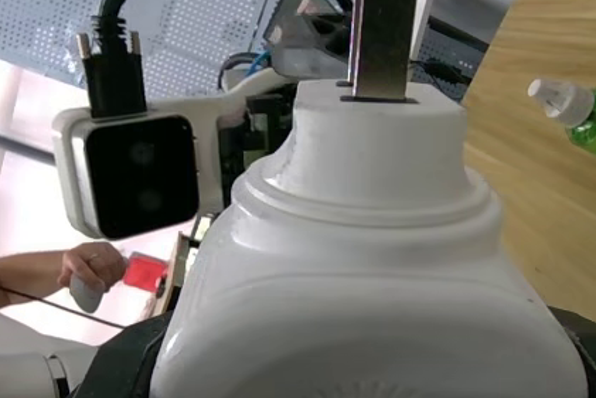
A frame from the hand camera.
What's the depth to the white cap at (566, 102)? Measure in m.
Approx. 0.396 m
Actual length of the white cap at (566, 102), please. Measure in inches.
Approx. 1.9 in
